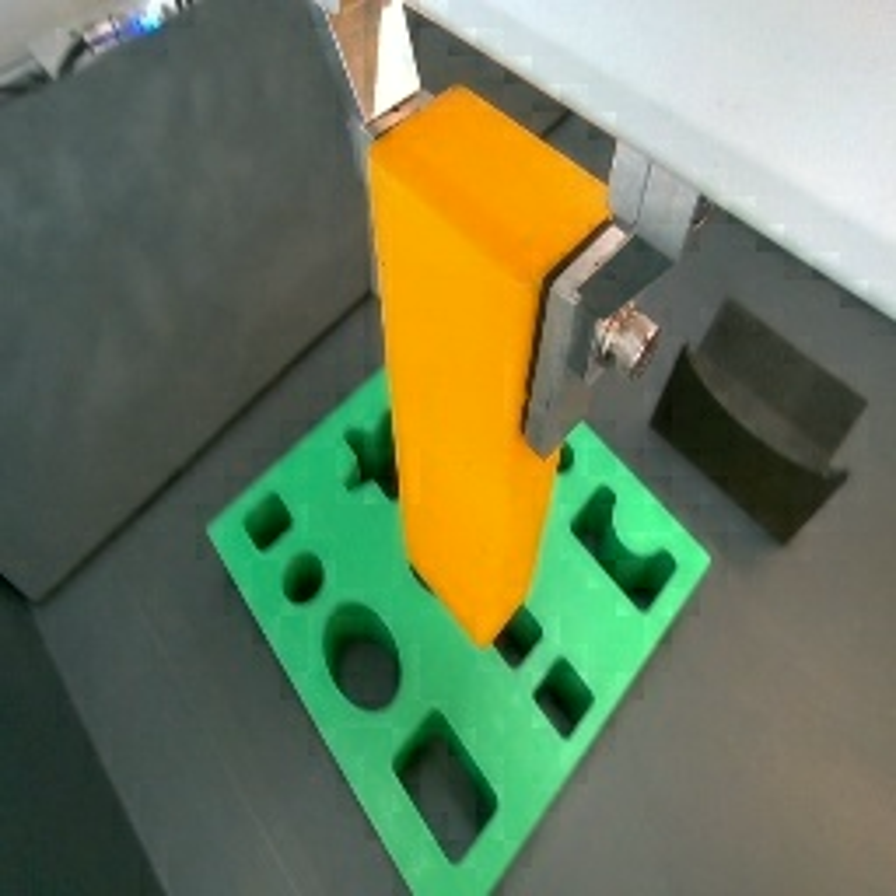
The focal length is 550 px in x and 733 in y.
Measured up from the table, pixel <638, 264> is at 11.3 inches.
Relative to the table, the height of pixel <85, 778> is 0.7 inches.
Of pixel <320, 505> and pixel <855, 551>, pixel <855, 551> is lower.
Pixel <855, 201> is 12.7 inches above the table.
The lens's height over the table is 14.3 inches.
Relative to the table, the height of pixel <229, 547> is 1.9 inches.
